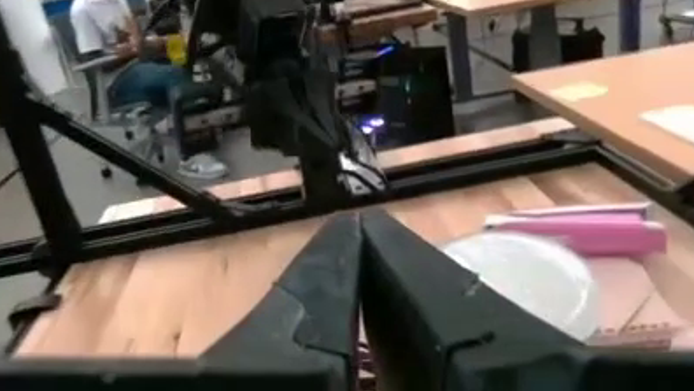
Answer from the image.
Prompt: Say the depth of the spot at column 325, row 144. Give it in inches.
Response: 15.7

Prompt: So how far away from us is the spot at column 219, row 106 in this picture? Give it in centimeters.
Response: 42.8

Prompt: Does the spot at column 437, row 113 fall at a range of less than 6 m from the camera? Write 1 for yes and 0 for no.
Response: 1

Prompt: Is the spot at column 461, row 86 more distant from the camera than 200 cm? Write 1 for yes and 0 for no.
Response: 1

